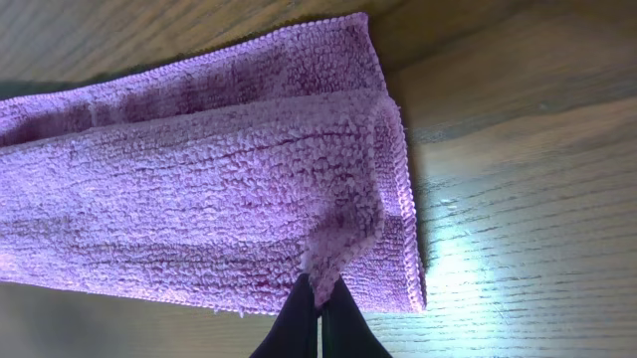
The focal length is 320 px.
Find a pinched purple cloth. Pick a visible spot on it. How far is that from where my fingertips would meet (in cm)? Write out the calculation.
Where the fingertips would meet: at (314, 296), depth ≈ 9.5 cm
Pinched purple cloth: at (204, 179), depth ≈ 12.1 cm
Ahead = object depth - fingertip depth = 12.1 - 9.5 = 2.6 cm
Right of the fingertips ≈ -4.1 cm
Down from the fingertips ≈ -3.4 cm
Total distance = √(ahead² + right² + down²) = √(2.6² + (-4.1)² + (-3.4)²) = 5.9 cm
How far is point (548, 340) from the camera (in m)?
0.132
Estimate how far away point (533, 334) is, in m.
0.134
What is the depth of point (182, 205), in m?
0.131
